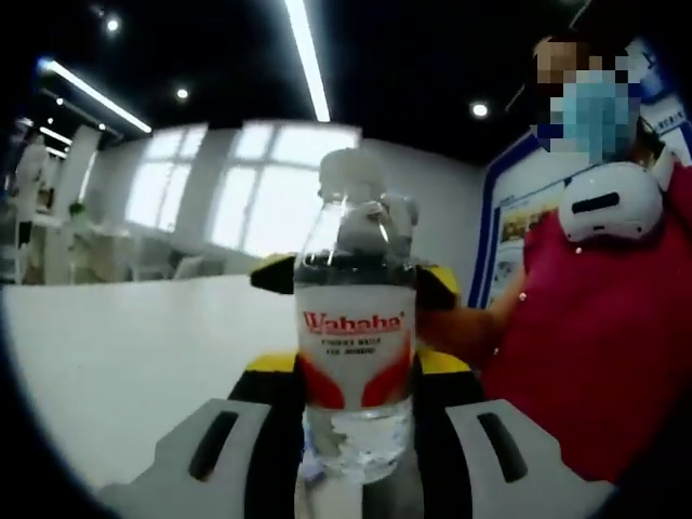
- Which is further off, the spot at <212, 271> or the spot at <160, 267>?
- That would be the spot at <212, 271>.
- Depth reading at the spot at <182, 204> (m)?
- Estimated at 2.52m.
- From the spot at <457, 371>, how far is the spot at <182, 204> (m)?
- Just about 3.55m.
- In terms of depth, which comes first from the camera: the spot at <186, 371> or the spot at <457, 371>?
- The spot at <457, 371> sits closer.
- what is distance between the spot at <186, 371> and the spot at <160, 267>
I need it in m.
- Roughly 2.22m.
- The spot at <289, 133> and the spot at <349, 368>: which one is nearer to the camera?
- Going with the spot at <349, 368>.
